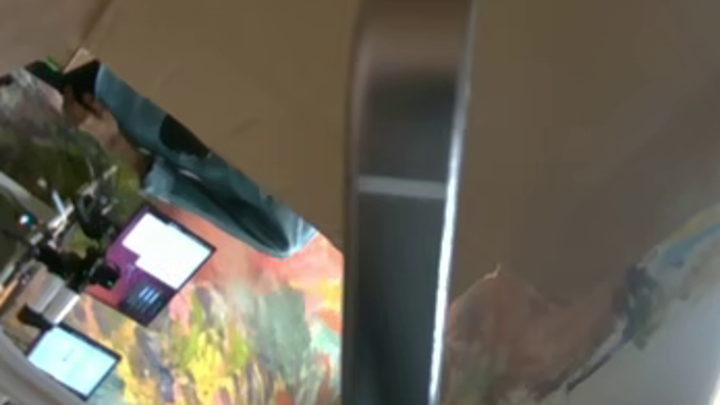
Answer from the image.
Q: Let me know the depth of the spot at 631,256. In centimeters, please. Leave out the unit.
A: 94.4
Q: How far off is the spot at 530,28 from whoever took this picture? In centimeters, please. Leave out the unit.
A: 84.2
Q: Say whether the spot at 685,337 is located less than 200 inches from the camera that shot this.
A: yes
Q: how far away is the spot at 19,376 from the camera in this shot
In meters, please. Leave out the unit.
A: 0.447
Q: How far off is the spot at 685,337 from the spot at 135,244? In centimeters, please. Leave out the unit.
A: 216.3
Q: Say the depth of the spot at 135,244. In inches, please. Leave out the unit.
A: 100.0
